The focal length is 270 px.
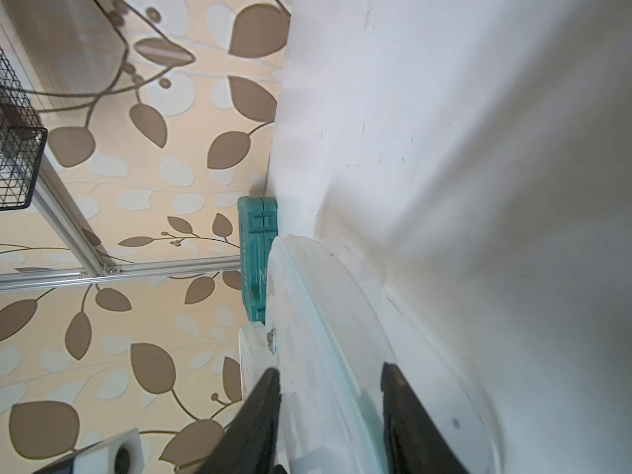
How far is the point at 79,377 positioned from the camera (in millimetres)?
686

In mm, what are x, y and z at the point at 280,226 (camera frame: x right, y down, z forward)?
(-60, -18, 466)

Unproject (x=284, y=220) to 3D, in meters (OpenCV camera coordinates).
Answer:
(-0.049, -0.026, 0.441)

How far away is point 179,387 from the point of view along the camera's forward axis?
0.725m

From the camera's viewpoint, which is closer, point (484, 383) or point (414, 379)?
point (484, 383)

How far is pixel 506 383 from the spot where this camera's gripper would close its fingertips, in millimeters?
79

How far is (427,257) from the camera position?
14.8cm

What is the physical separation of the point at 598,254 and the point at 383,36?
167 mm

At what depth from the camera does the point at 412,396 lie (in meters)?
0.079

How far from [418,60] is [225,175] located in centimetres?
54.2

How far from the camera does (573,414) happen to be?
90 mm

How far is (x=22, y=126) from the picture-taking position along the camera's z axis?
1.366 ft

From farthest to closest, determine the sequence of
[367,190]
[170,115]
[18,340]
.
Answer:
[18,340] → [170,115] → [367,190]

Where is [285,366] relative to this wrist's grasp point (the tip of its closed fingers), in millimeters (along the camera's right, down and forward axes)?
(-19, 11, 39)

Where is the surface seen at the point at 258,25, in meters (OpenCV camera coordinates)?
(-0.086, -0.294, 0.395)

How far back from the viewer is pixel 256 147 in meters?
0.570

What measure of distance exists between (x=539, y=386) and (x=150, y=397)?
2.793 feet

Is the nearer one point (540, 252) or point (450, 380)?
point (540, 252)

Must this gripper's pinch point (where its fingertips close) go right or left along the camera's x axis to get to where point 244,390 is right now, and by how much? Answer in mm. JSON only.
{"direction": "left", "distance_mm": 101}

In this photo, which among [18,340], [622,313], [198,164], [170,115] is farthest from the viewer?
[18,340]

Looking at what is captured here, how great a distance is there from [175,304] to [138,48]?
64.1 centimetres

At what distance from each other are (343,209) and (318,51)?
16.8 centimetres

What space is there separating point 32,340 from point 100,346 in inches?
5.88

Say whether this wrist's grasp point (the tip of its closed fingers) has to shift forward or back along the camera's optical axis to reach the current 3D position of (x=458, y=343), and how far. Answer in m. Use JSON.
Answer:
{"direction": "forward", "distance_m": 0.037}

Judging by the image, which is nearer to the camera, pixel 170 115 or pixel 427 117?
pixel 427 117

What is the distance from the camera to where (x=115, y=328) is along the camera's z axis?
75.5 centimetres

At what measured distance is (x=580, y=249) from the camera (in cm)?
8.5
